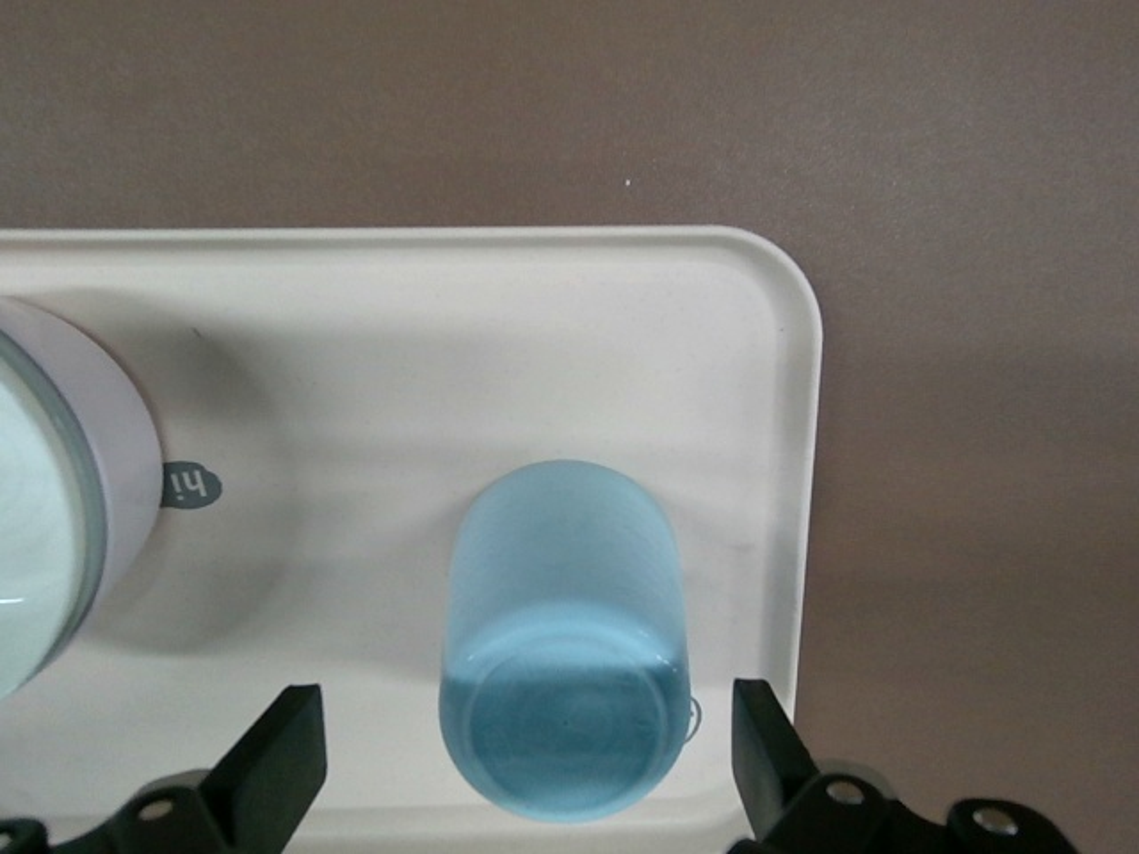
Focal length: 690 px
[request] What's the actual width across the light blue cup? (in cm)
[reply] 5.4cm
